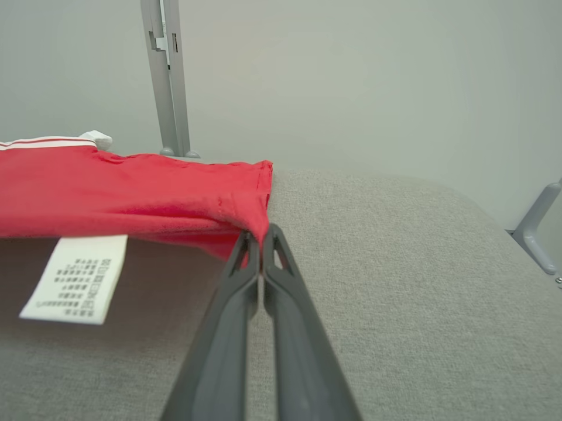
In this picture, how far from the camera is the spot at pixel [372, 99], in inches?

~26.2 inches

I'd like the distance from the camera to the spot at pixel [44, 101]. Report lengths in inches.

~25.8 inches

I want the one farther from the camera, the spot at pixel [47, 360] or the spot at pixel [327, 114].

the spot at pixel [327, 114]

